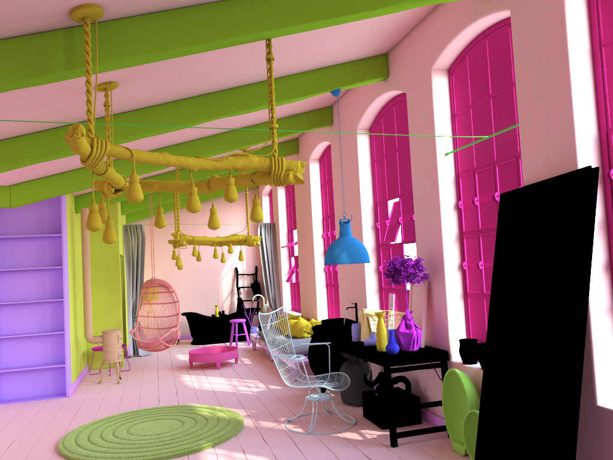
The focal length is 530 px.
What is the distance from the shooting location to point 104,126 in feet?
17.4

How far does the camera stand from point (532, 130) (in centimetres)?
391

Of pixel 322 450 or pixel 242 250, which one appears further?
pixel 242 250

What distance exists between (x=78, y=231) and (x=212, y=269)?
15.8ft

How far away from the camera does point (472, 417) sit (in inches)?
173

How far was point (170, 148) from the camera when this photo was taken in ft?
24.4

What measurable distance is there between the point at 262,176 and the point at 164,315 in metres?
10.3

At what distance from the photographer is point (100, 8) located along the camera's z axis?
126 inches

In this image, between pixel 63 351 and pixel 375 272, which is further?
pixel 63 351

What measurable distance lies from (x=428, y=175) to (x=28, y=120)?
3.80 metres

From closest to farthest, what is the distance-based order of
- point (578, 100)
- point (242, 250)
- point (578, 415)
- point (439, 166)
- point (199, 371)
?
point (578, 415) → point (578, 100) → point (439, 166) → point (199, 371) → point (242, 250)

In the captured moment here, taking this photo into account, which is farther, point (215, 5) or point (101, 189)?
point (101, 189)

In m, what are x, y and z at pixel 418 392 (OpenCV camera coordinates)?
(1.22, 1.71, 5.79)

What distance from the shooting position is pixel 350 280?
767 cm

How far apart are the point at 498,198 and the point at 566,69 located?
1341 millimetres

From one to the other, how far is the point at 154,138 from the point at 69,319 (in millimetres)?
3199

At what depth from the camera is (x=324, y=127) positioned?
825 cm

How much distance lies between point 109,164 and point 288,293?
7.86 m

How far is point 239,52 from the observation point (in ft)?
15.4

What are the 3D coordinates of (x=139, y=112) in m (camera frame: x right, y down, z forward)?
(-1.69, -1.25, 5.39)

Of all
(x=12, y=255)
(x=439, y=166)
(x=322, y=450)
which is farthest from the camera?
(x=12, y=255)

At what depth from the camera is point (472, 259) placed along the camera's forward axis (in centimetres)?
508

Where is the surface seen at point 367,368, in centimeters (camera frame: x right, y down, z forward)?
(73, 160, 641)
